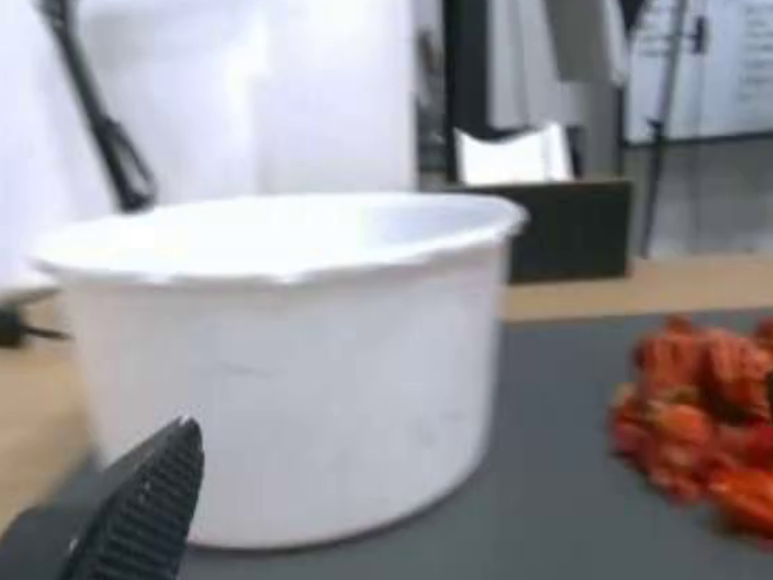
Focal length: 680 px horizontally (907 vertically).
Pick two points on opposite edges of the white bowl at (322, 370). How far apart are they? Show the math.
Actual size: about 16.9 cm
Edges: (82, 377), (495, 365)
Apparent size = sqrt((495 - 82)^2 + (377 - 365)^2) = 413 px
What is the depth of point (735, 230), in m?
2.937
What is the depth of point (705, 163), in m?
2.871
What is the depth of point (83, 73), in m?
0.654
